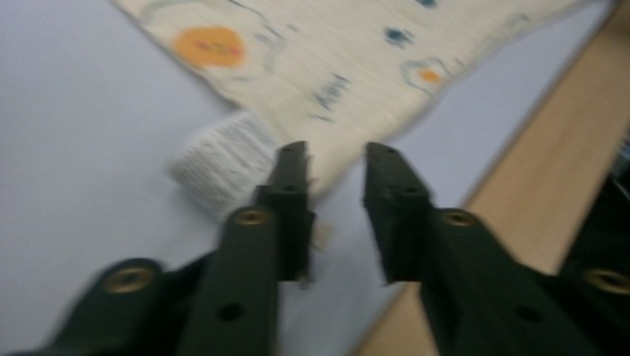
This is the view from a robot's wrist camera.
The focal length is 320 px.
- Which sits further from the lens, point (351, 150) or point (291, 239)?
= point (351, 150)
- Could you figure out which of point (192, 279) and point (2, 107) is farther away?
= point (2, 107)
- Which is farther out, point (358, 337) or point (395, 97)?
= point (395, 97)
- Depth to point (113, 248), please. I need it in millimetres.
= 117
- Work out how far point (351, 150) is from point (358, 337). I need it in millimetres.
= 76
- Point (395, 97) is how far from point (2, 107) (millimetres)?
= 180
